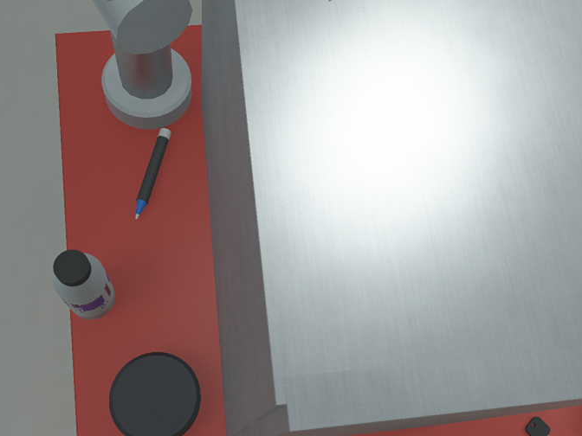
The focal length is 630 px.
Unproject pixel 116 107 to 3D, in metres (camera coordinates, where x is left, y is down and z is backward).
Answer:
(0.193, -0.122, -0.690)

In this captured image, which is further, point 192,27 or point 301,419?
point 192,27

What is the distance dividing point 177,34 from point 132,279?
25.5 cm

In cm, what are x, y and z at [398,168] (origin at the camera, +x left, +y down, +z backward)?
(-4.2, -2.0, -24.7)

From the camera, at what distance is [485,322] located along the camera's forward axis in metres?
0.23

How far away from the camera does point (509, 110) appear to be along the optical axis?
264 millimetres

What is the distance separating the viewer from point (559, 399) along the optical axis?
8.73 inches

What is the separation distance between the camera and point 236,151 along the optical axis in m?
0.30

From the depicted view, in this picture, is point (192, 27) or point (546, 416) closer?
point (546, 416)

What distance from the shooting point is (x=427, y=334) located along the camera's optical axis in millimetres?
224

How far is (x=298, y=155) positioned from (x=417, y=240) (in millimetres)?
56

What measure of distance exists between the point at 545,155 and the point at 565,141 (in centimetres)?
1.2

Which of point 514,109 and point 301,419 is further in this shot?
point 514,109

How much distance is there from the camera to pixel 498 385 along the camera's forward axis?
8.69 inches

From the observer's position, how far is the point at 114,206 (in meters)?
0.68

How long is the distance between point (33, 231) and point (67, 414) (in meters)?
0.46

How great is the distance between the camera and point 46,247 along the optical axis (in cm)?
156.1

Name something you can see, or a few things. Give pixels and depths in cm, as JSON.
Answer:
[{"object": "bottle", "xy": [83, 284], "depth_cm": 54.9}, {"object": "can", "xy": [155, 396], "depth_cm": 58.4}, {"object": "marker", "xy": [152, 169], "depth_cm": 68.9}]
